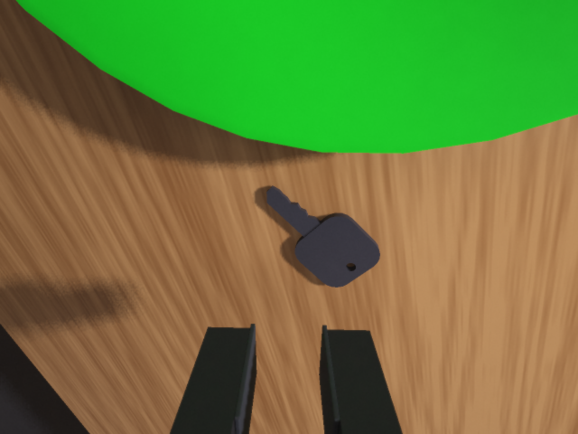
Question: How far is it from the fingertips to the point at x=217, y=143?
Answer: roughly 73 mm

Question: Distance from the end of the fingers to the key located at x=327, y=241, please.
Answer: roughly 47 mm

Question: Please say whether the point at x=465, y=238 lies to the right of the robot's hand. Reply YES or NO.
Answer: YES

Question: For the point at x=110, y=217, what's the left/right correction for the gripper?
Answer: left: 76 mm

